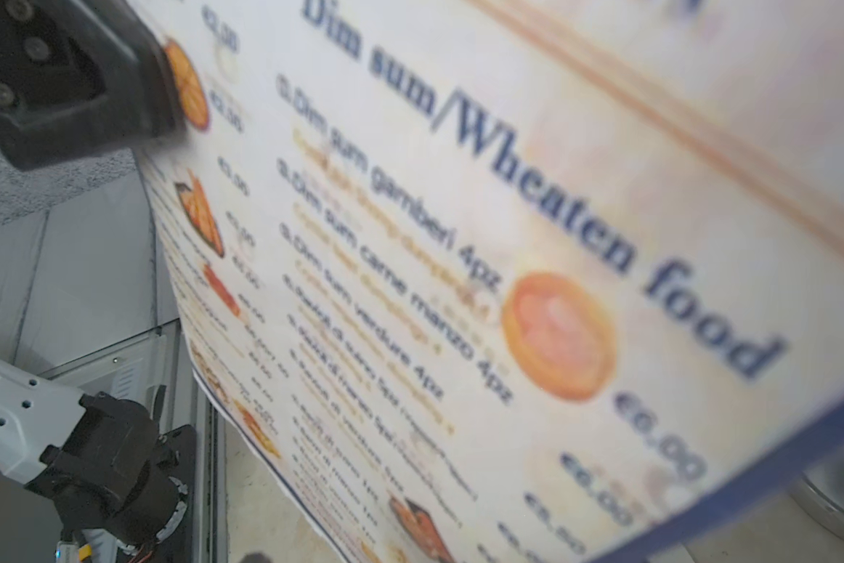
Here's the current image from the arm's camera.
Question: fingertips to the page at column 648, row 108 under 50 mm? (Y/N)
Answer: N

